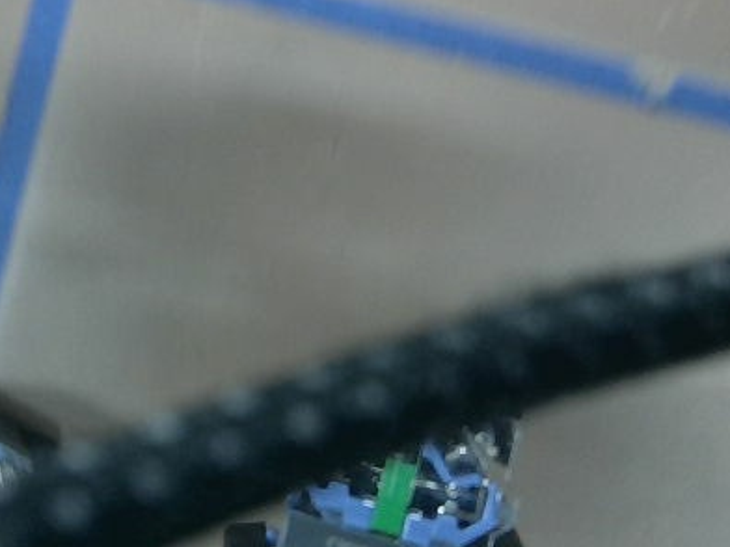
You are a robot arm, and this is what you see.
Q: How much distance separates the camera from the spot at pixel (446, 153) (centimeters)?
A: 22.6cm
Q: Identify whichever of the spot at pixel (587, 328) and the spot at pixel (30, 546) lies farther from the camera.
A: the spot at pixel (587, 328)
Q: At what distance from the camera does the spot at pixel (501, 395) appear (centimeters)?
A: 22.0cm
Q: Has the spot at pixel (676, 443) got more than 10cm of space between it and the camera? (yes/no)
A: yes
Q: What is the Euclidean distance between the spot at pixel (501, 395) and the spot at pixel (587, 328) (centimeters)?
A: 2.9cm
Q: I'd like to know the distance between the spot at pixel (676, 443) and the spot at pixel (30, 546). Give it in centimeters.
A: 16.0cm
